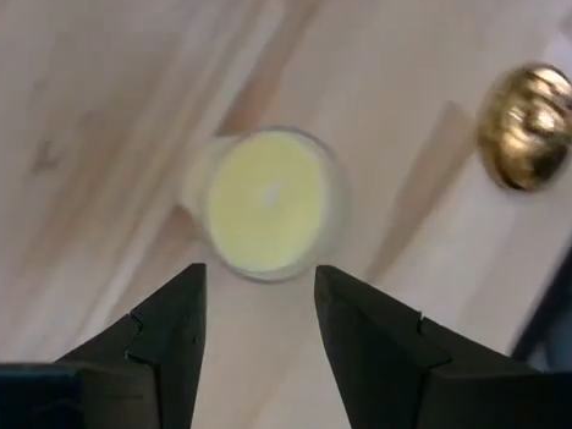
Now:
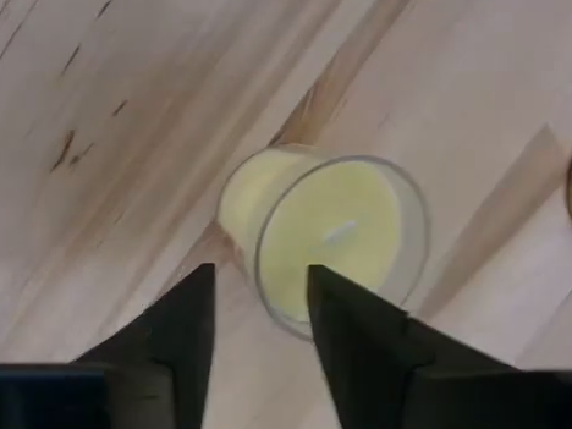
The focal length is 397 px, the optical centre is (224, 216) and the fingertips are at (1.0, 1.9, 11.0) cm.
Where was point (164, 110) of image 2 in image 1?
[124, 116]
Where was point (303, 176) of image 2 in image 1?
[231, 148]
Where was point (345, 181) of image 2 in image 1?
[269, 150]
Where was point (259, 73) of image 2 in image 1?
[199, 79]
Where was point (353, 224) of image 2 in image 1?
[281, 187]
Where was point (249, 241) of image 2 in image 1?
[198, 206]
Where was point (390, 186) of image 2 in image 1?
[308, 151]
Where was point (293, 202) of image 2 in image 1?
[227, 172]
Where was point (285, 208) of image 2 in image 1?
[221, 178]
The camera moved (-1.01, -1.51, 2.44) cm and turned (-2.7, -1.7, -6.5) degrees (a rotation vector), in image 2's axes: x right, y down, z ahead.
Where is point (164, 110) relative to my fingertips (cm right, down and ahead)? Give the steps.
Match in image 1: (124, 116)
Lens distortion: small
With the camera's turn undone = (124, 116) rotated by (2.7, 1.7, 6.5) degrees = (148, 86)
Disparity in y = 86 - 110 = -24 px
Pixels from centre = 86 - 216 = -130 px
Depth = (focal length × move down - pixels from centre × move ahead) / disparity = (397 × (-1.51) - (-130) × 2.44) / (-24) = (-599.47 - (-317.2)) / (-24) = -282.27 / (-24) = 11.8 cm
Right of the camera = (x - centre x) × depth / focal length = (164 - 224) × 11.8 / 397 = -1.8 cm
Down from the camera = (y - centre y) × depth / focal length = (110 - 216) × 11.8 / 397 = -3.2 cm
Offset = (right, down, depth) - fingertips = (-1.8, -3.2, 11.8) - (1.0, 1.9, 11.0) = (-2.8, -5.1, 0.8) cm
Between the fingers? no
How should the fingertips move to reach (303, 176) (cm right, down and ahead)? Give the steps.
Match in image 1: (231, 148)
Lens distortion: small
With the camera's turn undone = (231, 148) rotated by (2.7, 1.7, 6.5) degrees = (252, 130)
Disparity in x = 252 - 303 = -51 px
Pixels from centre = 252 - 224 = 28 px
Depth = (focal length × move right - pixels from centre × move ahead) / disparity = (397 × (-1.01) - 28 × 2.44) / (-51) = (-400.97 - 68.32) / (-51) = -469.29 / (-51) = 9.2 cm
Right of the camera = (x - centre x) × depth / focal length = (303 - 224) × 9.2 / 397 = 1.8 cm
Down from the camera = (y - centre y) × depth / focal length = (176 - 216) × 9.2 / 397 = -0.9 cm
Offset = (right, down, depth) - fingertips = (1.8, -0.9, 9.2) - (1.0, 1.9, 11.0) = (0.8, -2.8, -1.8) cm
Between the fingers? no
